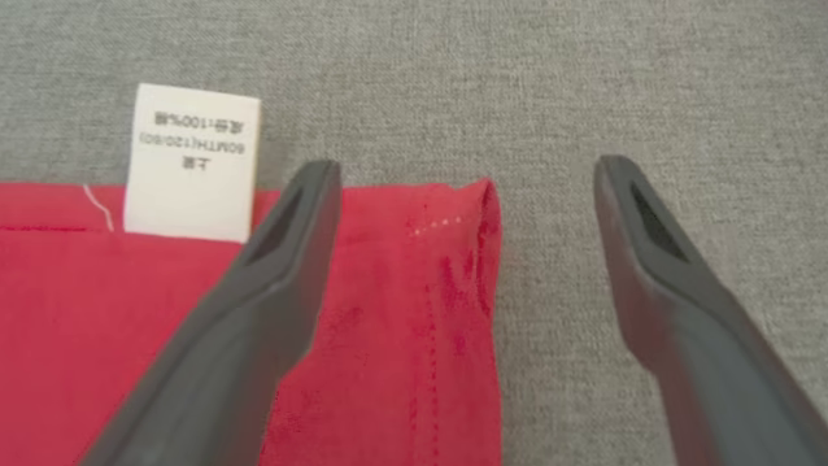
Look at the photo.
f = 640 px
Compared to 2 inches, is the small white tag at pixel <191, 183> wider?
no

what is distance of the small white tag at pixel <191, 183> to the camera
13.6 centimeters

